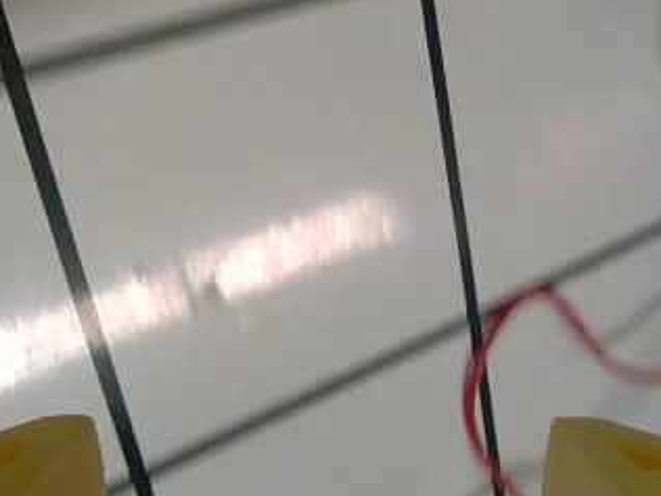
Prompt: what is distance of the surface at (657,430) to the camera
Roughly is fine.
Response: 30 centimeters.

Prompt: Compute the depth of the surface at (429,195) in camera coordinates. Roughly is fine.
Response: 22 centimeters.

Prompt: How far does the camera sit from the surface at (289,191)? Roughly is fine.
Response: 20 centimeters.

